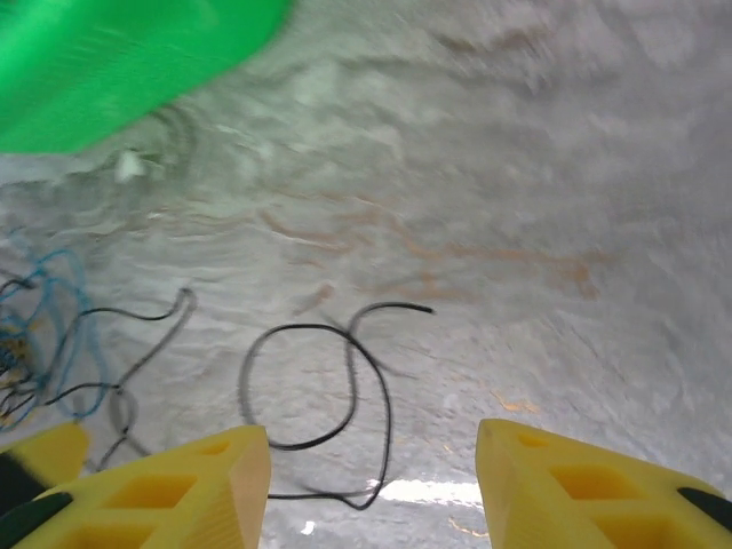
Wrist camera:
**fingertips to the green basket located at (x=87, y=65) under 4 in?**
No.

